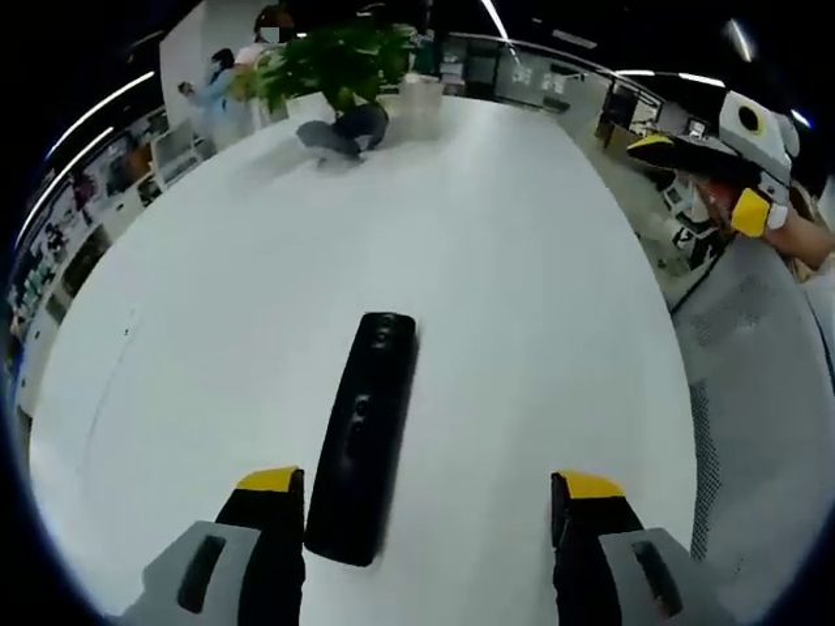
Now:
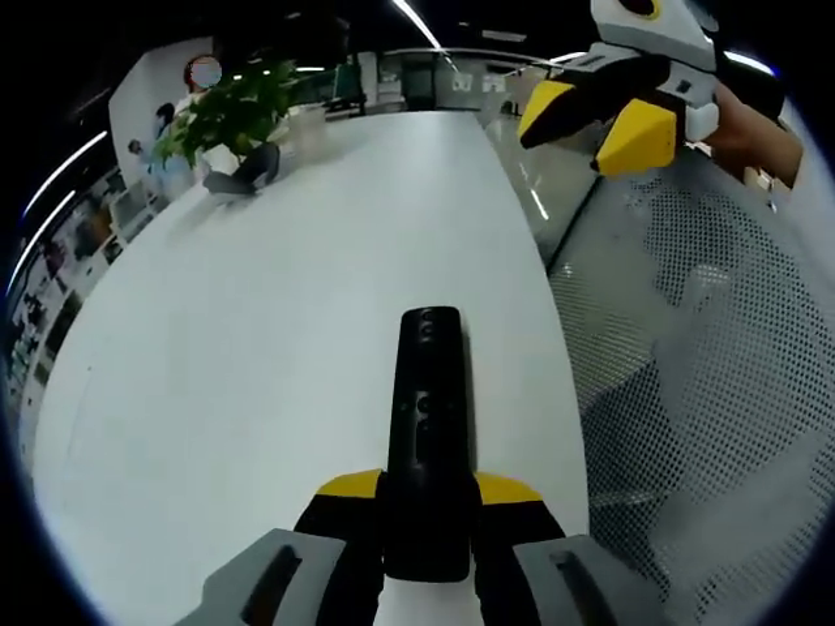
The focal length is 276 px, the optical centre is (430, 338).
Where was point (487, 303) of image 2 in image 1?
[648, 358]
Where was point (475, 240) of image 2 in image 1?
[627, 288]
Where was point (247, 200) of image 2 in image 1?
[345, 162]
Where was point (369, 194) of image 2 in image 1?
[513, 199]
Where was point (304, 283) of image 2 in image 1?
[490, 298]
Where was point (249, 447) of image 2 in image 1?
[470, 496]
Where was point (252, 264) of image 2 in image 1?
[399, 250]
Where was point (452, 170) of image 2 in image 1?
[576, 190]
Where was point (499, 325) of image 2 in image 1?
[656, 380]
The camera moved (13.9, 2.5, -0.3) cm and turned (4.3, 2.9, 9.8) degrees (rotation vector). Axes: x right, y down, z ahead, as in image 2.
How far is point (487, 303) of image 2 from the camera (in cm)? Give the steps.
Match in image 1: (648, 358)
Lens distortion: too large to triangulate
Depth ≈ 19.7 cm
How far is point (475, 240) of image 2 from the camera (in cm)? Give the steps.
Match in image 1: (627, 288)
Lens distortion: too large to triangulate
Depth ≈ 24.8 cm
